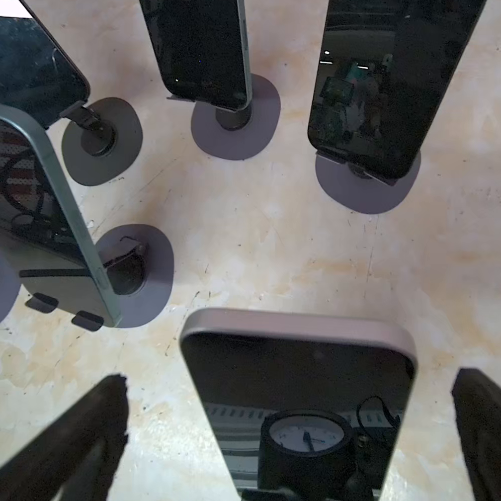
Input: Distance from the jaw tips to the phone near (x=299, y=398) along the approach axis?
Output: 1.2 cm
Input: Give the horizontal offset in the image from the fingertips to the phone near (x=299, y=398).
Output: right 0.4 cm
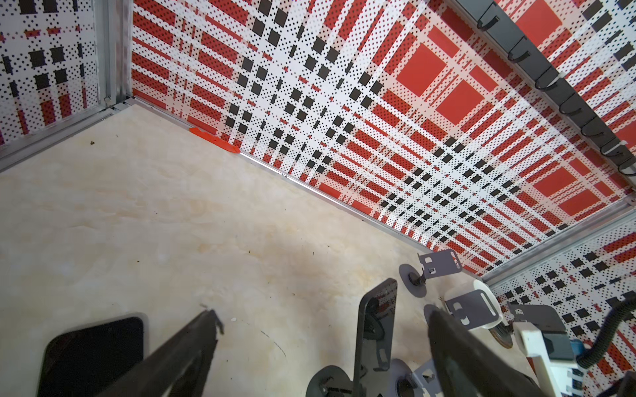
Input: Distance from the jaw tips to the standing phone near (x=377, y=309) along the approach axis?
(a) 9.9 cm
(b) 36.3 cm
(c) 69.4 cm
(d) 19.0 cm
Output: (a) 9.9 cm
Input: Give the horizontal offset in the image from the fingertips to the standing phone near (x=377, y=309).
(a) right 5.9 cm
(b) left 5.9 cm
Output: (a) right 5.9 cm
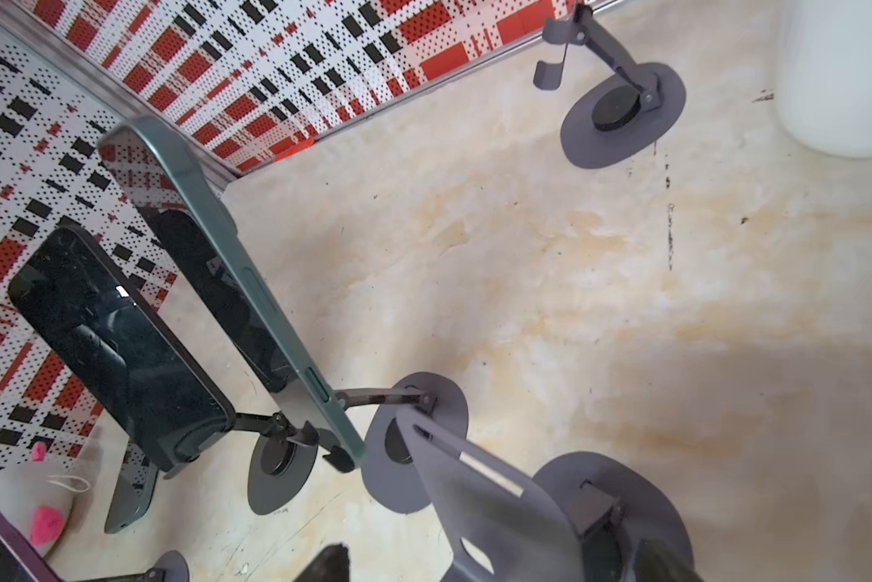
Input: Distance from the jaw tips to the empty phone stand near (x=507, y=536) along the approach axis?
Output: 1.4 cm
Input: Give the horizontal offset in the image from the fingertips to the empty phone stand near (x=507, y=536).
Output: right 0.5 cm
